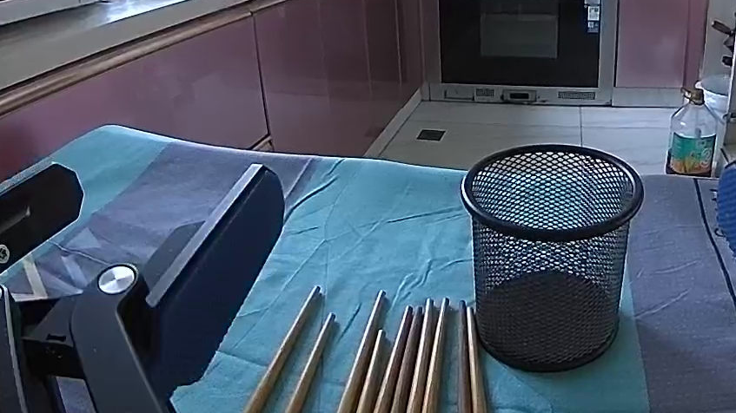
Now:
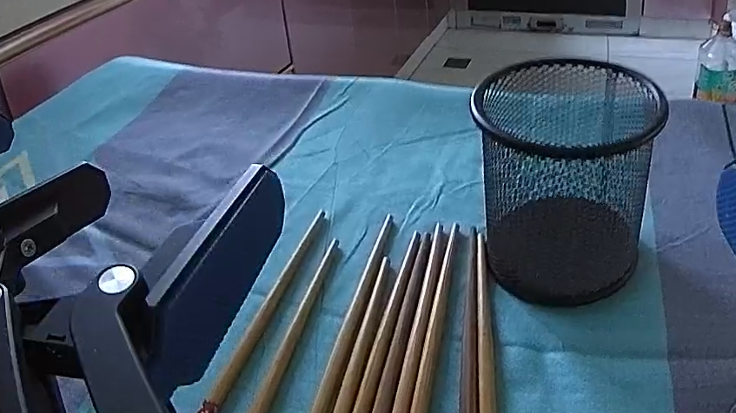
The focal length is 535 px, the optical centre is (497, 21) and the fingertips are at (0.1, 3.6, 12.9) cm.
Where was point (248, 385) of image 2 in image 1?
out of view
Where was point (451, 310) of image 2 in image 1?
[445, 377]
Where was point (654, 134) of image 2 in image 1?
[631, 214]
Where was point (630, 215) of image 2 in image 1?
[610, 288]
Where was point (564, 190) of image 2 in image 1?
[549, 267]
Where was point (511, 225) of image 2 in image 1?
[499, 298]
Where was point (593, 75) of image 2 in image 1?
[573, 161]
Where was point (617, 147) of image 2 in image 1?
[597, 227]
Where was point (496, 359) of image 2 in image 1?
out of view
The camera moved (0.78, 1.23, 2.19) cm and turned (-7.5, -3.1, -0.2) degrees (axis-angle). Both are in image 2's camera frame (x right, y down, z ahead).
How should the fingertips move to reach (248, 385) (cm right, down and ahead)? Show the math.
Match in image 1: out of view, so can't triangulate
Estimated depth ≈ 17.6 cm
Right of the camera ≈ -11.0 cm
Down from the camera ≈ 16.1 cm
From the fingertips = (right, down, depth) - fingertips = (-11.0, 16.1, 17.6) - (0.1, 3.6, 12.9) = (-11.1, 12.5, 4.7) cm
Between the fingers? no
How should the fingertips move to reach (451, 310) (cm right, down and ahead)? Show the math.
Match in image 1: (445, 377)
Lens distortion: too large to triangulate
Estimated depth ≈ 23.1 cm
Right of the camera ≈ -2.2 cm
Down from the camera ≈ 14.0 cm
From the fingertips = (right, down, depth) - fingertips = (-2.2, 14.0, 23.1) - (0.1, 3.6, 12.9) = (-2.3, 10.4, 10.2) cm
Between the fingers? no
